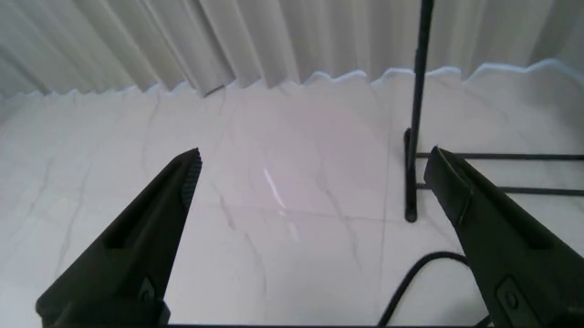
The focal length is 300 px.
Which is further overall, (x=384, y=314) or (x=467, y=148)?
(x=467, y=148)

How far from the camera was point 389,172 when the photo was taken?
1147 mm

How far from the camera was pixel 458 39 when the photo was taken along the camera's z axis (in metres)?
1.285

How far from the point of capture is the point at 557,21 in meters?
1.137

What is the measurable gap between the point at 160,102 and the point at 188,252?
3.385 ft

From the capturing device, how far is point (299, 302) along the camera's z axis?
3.023 ft

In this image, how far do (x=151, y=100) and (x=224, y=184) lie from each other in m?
0.897

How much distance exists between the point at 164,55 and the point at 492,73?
1661mm

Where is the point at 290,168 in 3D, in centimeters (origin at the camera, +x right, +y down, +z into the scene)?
(-0.1, 0.7, 125.7)

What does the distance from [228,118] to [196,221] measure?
23.15 inches

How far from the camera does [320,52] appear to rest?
4.900 ft

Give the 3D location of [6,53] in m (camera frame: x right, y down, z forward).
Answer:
(-1.821, -0.729, 1.869)

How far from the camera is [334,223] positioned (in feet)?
3.485

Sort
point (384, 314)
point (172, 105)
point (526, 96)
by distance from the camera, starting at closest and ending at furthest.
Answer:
point (384, 314) < point (526, 96) < point (172, 105)

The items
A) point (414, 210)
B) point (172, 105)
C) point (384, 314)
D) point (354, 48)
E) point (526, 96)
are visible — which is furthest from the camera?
point (172, 105)

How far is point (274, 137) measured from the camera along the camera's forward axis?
1.386m

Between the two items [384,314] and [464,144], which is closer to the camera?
[384,314]

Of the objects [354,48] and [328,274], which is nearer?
[328,274]

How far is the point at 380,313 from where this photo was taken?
86.0cm

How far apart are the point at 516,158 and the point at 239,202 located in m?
1.043

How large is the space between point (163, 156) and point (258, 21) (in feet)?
2.605

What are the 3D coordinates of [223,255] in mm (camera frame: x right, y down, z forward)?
(-245, 324, 1073)

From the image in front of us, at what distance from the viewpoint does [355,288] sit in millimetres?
914
